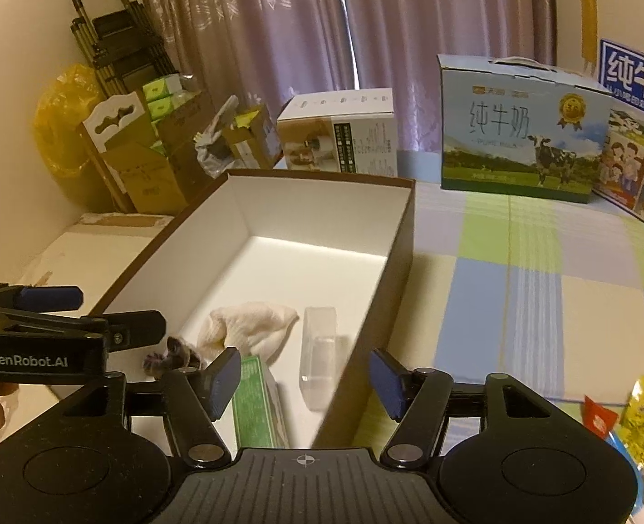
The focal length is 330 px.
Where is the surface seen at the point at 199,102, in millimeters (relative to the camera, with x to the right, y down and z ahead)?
(-460, -614, 1130)

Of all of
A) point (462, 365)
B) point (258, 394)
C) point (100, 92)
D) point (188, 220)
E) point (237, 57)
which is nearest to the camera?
point (258, 394)

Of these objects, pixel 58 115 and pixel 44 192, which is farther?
pixel 44 192

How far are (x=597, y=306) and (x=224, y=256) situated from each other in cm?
49.7

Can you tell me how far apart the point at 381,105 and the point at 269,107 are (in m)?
1.203

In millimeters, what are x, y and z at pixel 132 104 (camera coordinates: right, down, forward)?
(-816, -698, 1196)

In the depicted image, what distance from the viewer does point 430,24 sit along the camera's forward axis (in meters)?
1.061

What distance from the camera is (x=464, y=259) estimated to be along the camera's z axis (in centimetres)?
40.5

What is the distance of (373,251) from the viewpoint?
42.8 centimetres

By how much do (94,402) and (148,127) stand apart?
1.434 meters

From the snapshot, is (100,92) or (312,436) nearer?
(312,436)

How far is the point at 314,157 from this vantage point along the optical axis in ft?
1.714

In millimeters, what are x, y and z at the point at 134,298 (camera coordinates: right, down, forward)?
(-195, 38, 314)

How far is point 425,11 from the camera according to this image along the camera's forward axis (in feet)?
3.362

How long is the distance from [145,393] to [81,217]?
1.684 m

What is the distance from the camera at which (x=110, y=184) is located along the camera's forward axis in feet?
3.748

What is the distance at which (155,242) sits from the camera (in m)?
0.338

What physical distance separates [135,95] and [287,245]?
4.204ft

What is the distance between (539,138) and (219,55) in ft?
5.092

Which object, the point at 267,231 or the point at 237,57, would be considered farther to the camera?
the point at 237,57

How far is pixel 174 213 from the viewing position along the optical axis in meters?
1.149

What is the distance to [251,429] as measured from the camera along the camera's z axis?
9.14 inches

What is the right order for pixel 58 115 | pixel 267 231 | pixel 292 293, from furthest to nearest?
pixel 58 115 → pixel 267 231 → pixel 292 293
